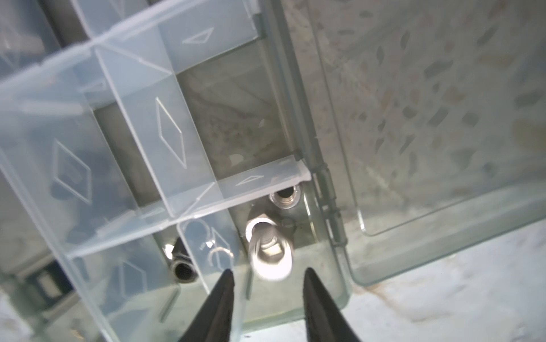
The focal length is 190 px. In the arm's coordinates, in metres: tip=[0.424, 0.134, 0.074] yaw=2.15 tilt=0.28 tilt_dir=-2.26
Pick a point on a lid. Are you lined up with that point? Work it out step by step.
Lid: pixel (442, 118)
Where the gripper would land: (272, 225)
Error right in the image ≈ 0.109 m
Error up in the image ≈ 0.074 m
Image right, in the arm's axes = (cos(yaw), sin(yaw)) = (cos(2.15), sin(2.15)) = (-0.547, 0.837)
Image up, in the arm's axes = (-sin(yaw), cos(yaw)) = (-0.837, -0.547)
Move = error right × image right + error up × image up = 0.109 × (-0.547, 0.837) + 0.074 × (-0.837, -0.547) = (-0.122, 0.051) m
New position = tip + move = (0.424, 0.134) + (-0.122, 0.051) = (0.302, 0.185) m
Distance to move = √((-0.122)² + 0.051²) = 0.132 m
Lined up (within 0.02 m)? 0.132 ≥ 0.02, so no
